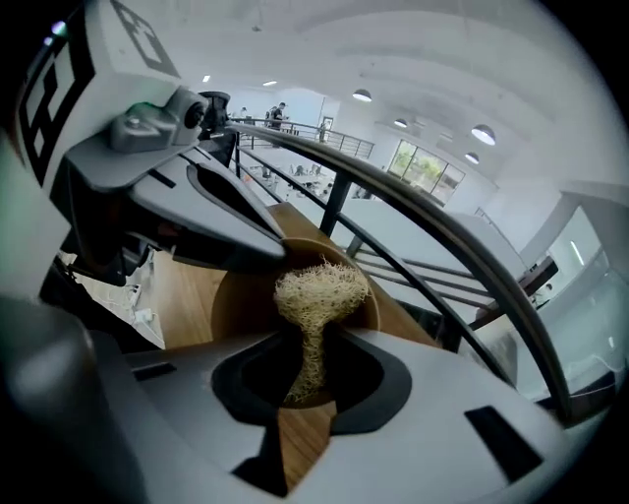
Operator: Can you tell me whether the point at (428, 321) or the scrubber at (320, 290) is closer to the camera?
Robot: The scrubber at (320, 290) is closer to the camera.
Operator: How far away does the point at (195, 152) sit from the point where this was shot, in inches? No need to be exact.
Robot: 3 in from the camera.
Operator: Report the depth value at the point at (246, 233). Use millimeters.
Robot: About 80 mm from the camera.
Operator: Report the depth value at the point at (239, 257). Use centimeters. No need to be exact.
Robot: It's roughly 8 cm from the lens.
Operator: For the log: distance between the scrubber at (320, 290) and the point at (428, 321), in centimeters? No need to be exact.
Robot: I'd say 240 cm.
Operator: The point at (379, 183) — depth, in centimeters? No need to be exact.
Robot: It's 43 cm away.
